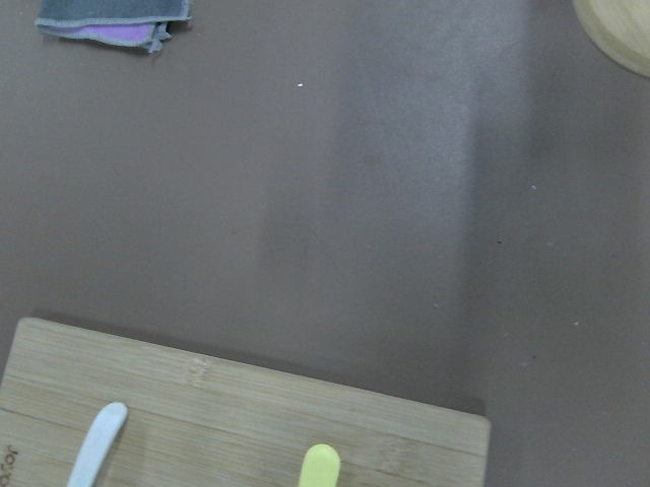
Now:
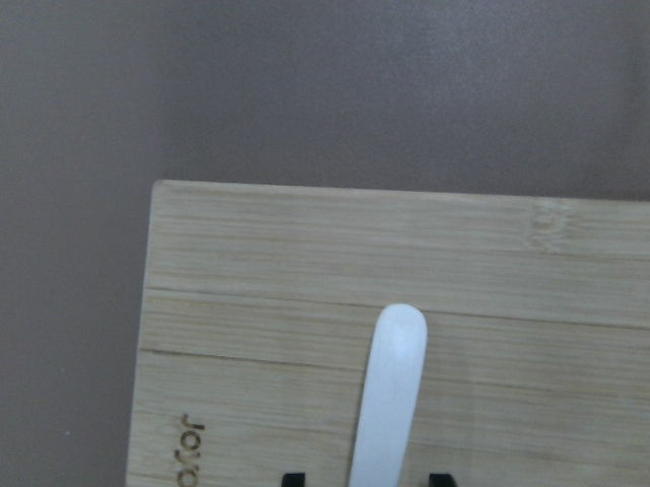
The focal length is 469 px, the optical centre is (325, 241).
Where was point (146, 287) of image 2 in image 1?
[5, 374]
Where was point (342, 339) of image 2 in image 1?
[90, 416]
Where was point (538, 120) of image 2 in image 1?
[217, 311]
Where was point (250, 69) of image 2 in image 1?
[86, 260]
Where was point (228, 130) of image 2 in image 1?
[68, 291]
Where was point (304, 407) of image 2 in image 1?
[66, 450]
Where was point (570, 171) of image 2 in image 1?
[227, 341]
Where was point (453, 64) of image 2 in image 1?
[183, 274]
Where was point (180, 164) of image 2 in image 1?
[41, 306]
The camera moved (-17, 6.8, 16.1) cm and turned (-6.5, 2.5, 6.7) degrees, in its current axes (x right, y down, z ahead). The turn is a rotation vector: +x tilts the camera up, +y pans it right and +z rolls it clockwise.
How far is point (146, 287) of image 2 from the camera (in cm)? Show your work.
Match in image 1: (5, 374)
Lens distortion: small
Corrected for the turn = (5, 374) rotated by (6.5, -2.5, -6.7) degrees = (-1, 358)
Shift in x = -1 - 146 = -147 px
Pixels from centre = -1 - 325 = -326 px
Depth = (focal length * move right - pixels from centre * move ahead) / shift = (469 * (-17) - (-326) * 16.1) / (-147) = (-7973 - (-5248.6)) / (-147) = -2724.4 / (-147) = 18.5 cm
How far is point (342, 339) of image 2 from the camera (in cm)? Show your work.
Match in image 1: (90, 416)
Lens distortion: small
Corrected for the turn = (90, 416) rotated by (6.5, -2.5, -6.7) degrees = (92, 387)
Shift in x = 92 - 342 = -250 px
Pixels from centre = 92 - 325 = -233 px
Depth = (focal length * move right - pixels from centre * move ahead) / shift = (469 * (-17) - (-233) * 16.1) / (-250) = (-7973 - (-3751.3)) / (-250) = -4221.7 / (-250) = 16.9 cm
